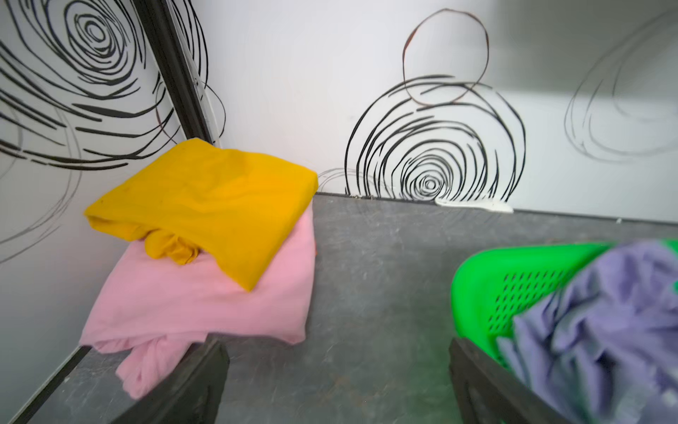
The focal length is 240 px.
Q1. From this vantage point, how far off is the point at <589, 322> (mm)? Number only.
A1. 200

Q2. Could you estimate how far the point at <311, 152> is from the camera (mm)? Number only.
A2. 457

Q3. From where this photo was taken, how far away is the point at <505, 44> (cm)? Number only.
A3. 32.7

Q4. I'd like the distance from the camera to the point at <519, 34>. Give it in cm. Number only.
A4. 31.9

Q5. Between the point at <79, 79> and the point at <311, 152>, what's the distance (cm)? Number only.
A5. 31.1

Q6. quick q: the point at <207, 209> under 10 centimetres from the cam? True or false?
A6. False.

